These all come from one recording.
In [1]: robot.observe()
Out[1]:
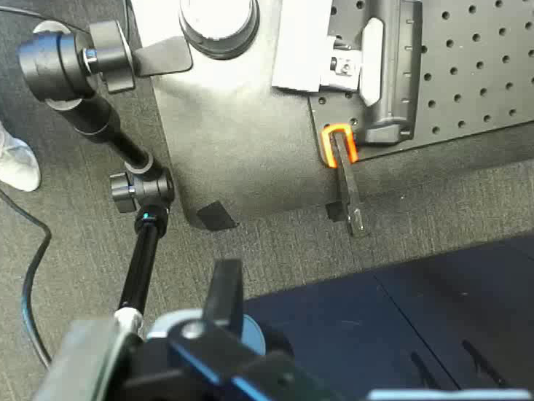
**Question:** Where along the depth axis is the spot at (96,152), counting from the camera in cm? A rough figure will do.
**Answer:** ~128 centimeters

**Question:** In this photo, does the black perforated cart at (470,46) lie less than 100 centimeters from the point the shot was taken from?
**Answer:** yes

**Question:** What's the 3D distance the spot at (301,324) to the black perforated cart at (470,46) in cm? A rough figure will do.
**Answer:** ~68 centimeters

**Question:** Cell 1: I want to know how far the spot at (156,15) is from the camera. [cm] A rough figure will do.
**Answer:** ~48 centimeters

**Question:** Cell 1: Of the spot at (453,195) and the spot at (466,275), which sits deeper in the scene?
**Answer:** the spot at (453,195)

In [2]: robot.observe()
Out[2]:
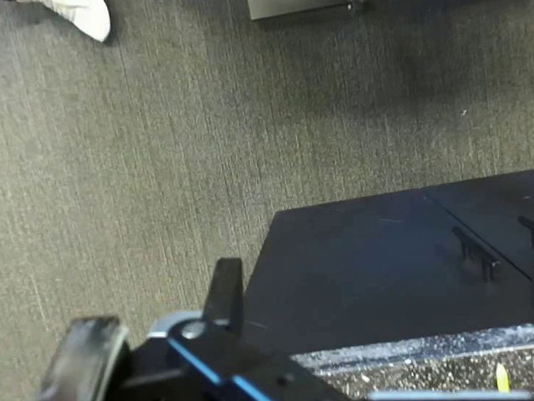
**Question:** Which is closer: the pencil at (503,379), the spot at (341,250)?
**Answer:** the pencil at (503,379)

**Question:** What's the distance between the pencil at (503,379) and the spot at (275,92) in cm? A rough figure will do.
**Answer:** ~91 centimeters

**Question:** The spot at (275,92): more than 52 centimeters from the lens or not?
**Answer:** yes

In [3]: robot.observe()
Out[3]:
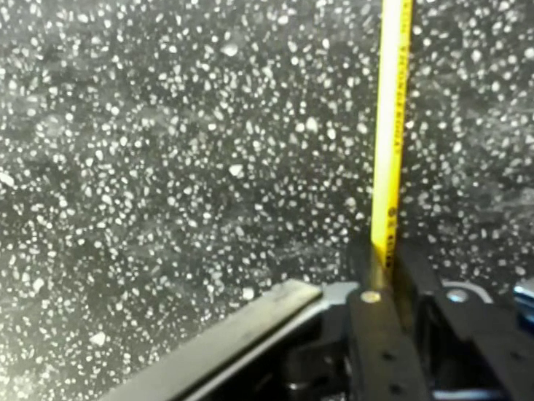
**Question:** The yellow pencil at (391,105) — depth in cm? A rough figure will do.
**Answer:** ~15 centimeters

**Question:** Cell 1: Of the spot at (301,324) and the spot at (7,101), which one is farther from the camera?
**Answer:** the spot at (7,101)

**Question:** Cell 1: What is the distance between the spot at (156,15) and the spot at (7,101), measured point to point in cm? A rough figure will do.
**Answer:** ~91 centimeters

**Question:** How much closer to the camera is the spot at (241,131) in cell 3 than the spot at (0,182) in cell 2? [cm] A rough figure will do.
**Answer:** 116 centimeters

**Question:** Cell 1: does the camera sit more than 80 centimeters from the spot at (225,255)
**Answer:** yes

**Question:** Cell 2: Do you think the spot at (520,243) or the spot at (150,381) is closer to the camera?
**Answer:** the spot at (150,381)

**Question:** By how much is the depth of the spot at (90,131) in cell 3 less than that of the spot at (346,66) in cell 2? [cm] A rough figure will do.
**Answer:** 101 centimeters

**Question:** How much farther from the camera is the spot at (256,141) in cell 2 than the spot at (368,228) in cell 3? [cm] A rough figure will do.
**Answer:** 106 centimeters

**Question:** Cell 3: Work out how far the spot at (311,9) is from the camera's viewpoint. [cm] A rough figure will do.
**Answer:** ~15 centimeters

